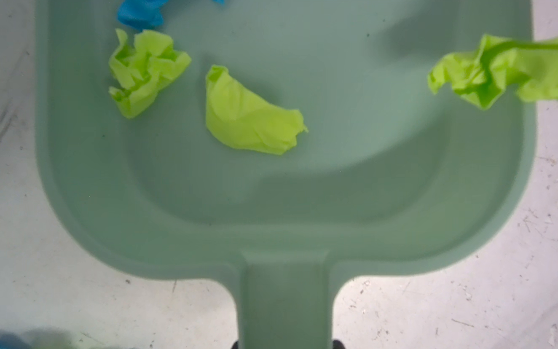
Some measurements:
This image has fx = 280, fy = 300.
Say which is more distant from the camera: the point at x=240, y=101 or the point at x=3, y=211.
the point at x=3, y=211
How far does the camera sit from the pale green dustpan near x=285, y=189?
roughly 4.2 inches
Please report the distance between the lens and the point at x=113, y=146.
roughly 4.1 inches
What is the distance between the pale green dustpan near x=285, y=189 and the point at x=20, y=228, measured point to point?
roughly 4.9 inches
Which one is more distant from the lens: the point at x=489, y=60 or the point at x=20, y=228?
the point at x=20, y=228
